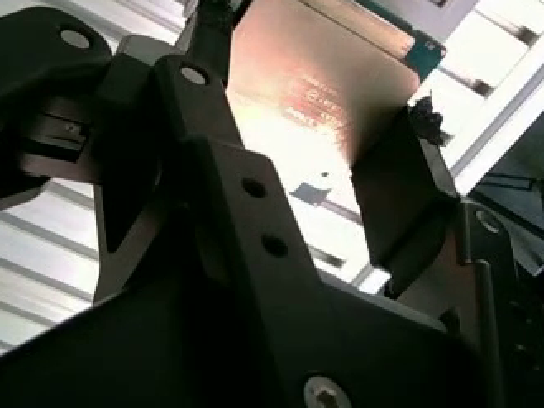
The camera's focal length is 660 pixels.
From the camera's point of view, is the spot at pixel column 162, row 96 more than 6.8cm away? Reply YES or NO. YES.
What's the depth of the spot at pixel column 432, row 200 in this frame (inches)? That's 5.1in.
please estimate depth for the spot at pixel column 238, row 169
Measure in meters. Roughly 0.088m.
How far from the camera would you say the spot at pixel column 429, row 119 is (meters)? Maybe 0.145m.
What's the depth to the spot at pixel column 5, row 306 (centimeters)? It's roughly 49.3cm from the lens.
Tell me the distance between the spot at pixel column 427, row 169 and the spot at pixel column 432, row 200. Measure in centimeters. That's roughly 0.9cm.
